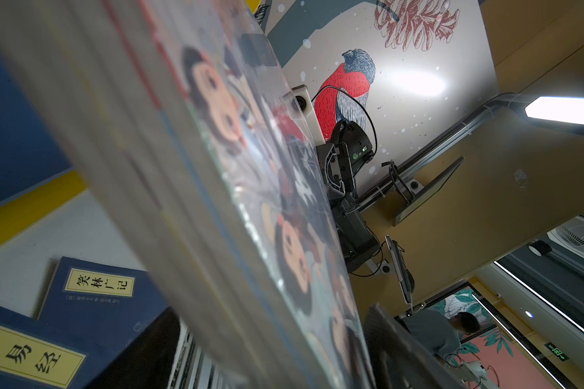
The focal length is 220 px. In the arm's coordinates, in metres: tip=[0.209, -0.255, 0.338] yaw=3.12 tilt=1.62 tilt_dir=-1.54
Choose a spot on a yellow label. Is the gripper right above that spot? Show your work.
Yellow label: at (92, 282)
Spot straight below the gripper: below the picture
Offset right in the picture ~ -0.062 m
Offset up in the picture ~ 0.194 m
Picture right, in the arm's axes = (cos(yaw), sin(yaw)) = (cos(3.12), sin(3.12)) = (-1.000, 0.022)
Picture up, in the arm's axes = (-sin(yaw), cos(yaw)) = (-0.022, -1.000)
Move = offset right * picture right + offset up * picture up = -0.062 * (-1.000, 0.022) + 0.194 * (-0.022, -1.000) = (0.058, -0.195) m
New position = tip + move = (0.209, -0.255) + (0.058, -0.195) = (0.267, -0.450) m
Distance to move = sqrt(0.058**2 + (-0.195)**2) = 0.203 m
Lined up (within 0.02 m)? 0.203 >= 0.02, so no
